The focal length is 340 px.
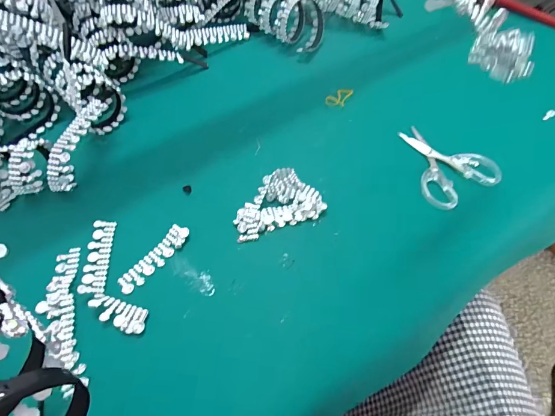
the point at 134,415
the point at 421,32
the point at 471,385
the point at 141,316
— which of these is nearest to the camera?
the point at 134,415

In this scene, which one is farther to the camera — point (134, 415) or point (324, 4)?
point (324, 4)

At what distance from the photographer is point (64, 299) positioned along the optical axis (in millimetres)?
301

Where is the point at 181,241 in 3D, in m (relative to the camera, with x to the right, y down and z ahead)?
(-0.095, 0.034, 0.335)

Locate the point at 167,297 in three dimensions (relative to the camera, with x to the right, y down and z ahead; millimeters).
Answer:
(-100, 81, 307)

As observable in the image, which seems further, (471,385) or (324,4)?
(324,4)

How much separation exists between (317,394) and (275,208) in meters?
0.179

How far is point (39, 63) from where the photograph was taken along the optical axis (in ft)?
1.391

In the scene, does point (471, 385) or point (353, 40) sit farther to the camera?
point (353, 40)

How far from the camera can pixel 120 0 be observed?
409mm

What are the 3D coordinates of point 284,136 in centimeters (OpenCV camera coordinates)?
(0.8, -8.9, 41.8)

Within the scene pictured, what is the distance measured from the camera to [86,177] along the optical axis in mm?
383

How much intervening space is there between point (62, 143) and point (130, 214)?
0.096 m

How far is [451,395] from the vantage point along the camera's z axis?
0.357 meters

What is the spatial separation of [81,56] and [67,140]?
0.148 meters

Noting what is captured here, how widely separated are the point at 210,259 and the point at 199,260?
0.034 feet

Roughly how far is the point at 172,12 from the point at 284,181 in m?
0.304

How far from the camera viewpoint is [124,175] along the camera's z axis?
0.387 metres

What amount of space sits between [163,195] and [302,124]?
192 mm

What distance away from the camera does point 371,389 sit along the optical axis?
0.317 m

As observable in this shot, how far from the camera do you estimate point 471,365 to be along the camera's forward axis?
0.354 metres

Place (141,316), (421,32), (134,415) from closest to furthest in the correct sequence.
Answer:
(134,415) < (141,316) < (421,32)

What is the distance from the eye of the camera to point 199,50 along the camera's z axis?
18.91 inches
